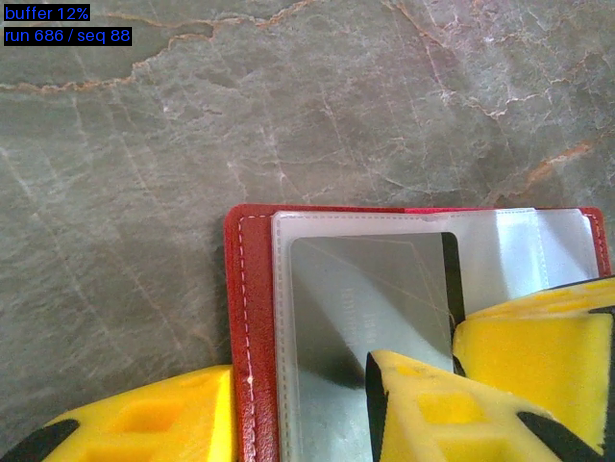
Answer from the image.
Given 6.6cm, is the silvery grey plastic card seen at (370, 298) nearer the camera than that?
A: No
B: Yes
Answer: A
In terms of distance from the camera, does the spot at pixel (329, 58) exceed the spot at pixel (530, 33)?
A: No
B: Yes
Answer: A
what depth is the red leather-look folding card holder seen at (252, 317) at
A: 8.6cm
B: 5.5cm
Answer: A
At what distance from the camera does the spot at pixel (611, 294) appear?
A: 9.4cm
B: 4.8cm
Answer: A
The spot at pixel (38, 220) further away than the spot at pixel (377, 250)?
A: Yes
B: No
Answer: B
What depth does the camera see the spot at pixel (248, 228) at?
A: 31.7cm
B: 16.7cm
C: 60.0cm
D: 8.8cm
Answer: D
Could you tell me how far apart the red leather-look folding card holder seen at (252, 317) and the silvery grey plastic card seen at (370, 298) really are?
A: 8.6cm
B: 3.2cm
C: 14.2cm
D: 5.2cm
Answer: B
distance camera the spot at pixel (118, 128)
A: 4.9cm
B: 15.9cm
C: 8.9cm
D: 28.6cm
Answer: C
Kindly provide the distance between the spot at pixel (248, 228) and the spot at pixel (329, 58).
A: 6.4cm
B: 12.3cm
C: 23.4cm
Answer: A
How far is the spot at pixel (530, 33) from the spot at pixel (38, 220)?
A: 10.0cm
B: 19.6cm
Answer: B
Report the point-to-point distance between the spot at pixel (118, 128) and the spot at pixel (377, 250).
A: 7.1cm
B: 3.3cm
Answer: A
